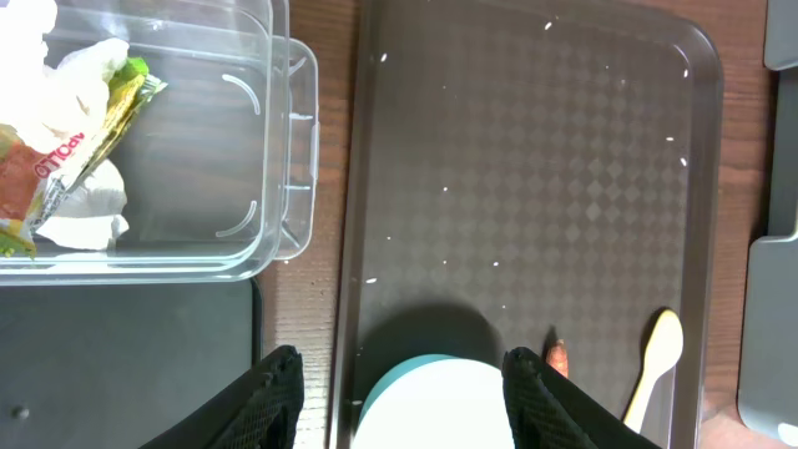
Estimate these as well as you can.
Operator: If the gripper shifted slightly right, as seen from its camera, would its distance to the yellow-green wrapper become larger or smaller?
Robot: Larger.
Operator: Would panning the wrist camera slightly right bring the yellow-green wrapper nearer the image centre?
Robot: No.
